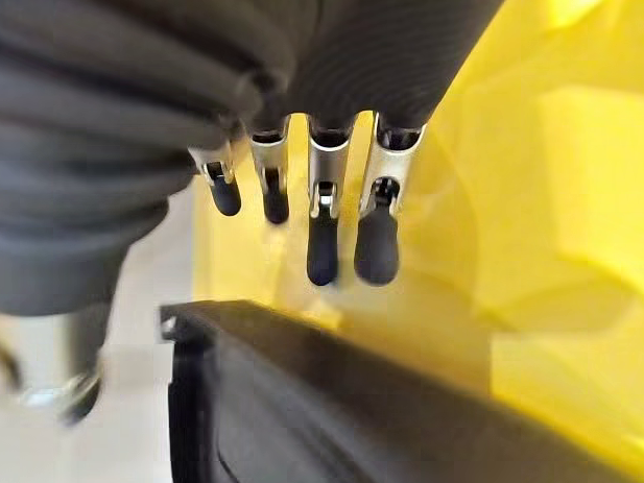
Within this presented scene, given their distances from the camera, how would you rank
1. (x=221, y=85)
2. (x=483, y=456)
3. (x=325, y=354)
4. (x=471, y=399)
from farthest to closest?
(x=325, y=354) > (x=471, y=399) > (x=483, y=456) > (x=221, y=85)

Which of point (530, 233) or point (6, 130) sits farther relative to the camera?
point (530, 233)

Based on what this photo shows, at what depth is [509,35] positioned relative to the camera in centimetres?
13.8

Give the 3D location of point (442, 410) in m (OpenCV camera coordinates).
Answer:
(0.044, 0.063, 0.122)

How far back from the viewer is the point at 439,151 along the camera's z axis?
0.536 ft

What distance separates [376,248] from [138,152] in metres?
0.09

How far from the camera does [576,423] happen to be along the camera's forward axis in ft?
0.41

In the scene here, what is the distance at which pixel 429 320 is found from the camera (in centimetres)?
15.5

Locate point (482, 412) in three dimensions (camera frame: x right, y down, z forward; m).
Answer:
(0.059, 0.063, 0.121)

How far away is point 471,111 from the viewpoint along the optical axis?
147 millimetres

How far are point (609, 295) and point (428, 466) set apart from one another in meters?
0.08

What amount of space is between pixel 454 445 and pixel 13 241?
17.1 cm

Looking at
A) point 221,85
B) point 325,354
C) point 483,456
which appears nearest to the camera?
point 221,85

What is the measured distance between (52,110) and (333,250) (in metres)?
0.14

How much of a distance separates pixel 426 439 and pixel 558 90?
0.13 meters

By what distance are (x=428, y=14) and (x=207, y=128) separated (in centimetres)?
5.5

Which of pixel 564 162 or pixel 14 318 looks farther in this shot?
pixel 14 318

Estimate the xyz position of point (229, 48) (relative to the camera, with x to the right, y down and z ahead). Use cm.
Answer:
(-1.8, -3.7, 6.6)

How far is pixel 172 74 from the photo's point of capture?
67 millimetres

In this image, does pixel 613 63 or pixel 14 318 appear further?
pixel 14 318

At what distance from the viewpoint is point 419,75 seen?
0.268 ft

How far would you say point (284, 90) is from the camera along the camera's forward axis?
0.08m

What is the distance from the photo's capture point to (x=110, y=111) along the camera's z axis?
2.78 inches
